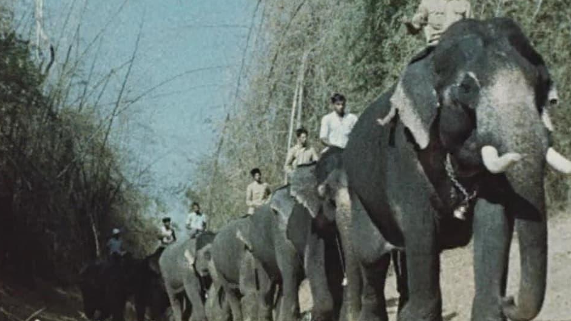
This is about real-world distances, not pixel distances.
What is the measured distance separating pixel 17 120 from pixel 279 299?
37.2 ft

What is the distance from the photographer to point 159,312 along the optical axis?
30.9 metres

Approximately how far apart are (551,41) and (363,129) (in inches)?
362

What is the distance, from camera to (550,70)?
828 inches

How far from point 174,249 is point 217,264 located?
421 cm

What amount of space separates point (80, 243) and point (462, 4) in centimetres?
2726

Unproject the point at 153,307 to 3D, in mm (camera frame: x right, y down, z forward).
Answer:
(-3021, 3355, 31034)

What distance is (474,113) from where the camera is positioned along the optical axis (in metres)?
10.4

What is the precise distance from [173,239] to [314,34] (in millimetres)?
7114

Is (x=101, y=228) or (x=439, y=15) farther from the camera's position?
(x=101, y=228)

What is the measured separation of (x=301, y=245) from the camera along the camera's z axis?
1668 centimetres

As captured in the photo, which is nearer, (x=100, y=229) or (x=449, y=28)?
(x=449, y=28)

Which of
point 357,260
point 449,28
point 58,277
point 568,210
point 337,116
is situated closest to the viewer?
point 449,28

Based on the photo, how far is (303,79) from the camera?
2881 cm

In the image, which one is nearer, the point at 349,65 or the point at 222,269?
the point at 222,269

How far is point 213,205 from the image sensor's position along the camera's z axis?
39.2 meters

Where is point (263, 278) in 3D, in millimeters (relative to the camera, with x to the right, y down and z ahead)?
(-334, 1803, 20849)

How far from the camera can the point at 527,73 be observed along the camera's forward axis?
10232mm

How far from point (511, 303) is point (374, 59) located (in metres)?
17.7

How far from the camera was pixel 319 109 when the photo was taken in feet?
95.9

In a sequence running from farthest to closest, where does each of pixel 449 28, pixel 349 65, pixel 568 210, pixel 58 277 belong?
pixel 58 277
pixel 349 65
pixel 568 210
pixel 449 28

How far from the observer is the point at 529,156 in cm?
994

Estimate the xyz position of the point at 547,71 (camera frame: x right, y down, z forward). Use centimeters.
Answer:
(203, -68, 1060)
